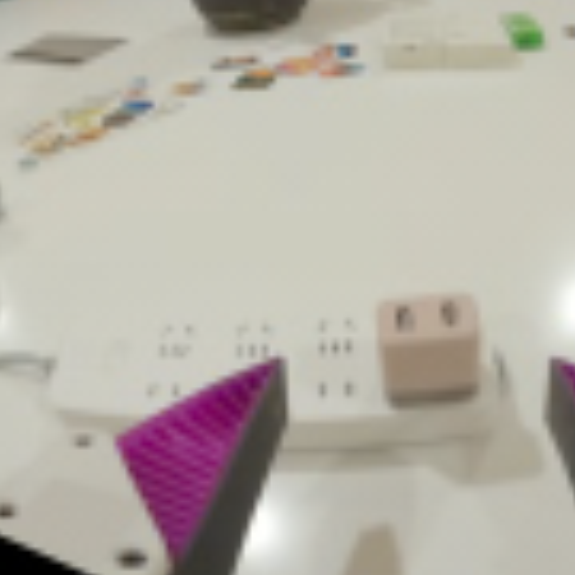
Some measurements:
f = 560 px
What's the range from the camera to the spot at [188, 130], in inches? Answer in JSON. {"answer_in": 21.5}
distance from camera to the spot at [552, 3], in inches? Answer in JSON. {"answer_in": 28.0}
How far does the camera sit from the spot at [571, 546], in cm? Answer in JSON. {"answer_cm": 19.6}
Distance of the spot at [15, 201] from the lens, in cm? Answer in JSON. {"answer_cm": 49.1}
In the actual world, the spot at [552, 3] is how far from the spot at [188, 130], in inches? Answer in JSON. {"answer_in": 23.7}
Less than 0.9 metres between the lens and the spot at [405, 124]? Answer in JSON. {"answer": true}
